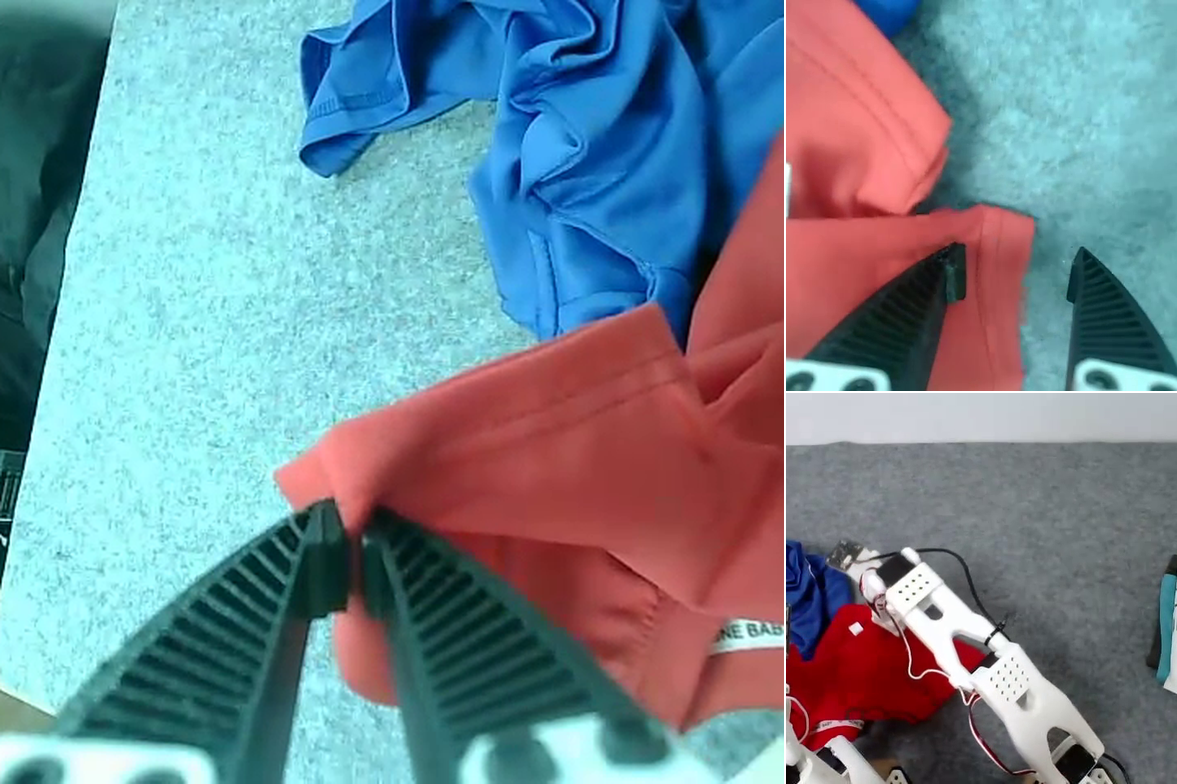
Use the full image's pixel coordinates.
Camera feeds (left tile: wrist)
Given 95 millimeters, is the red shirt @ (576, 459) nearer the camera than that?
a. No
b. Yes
a. No
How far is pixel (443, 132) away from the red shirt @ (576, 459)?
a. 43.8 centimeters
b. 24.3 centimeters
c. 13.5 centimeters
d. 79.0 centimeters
b. 24.3 centimeters
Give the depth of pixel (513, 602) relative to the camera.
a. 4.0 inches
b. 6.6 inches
a. 4.0 inches
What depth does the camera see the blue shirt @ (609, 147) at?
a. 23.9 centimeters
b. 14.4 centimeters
a. 23.9 centimeters
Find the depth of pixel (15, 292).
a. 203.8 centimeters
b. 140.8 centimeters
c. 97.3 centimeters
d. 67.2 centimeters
d. 67.2 centimeters
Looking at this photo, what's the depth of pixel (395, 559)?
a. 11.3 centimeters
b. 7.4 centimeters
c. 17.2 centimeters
a. 11.3 centimeters
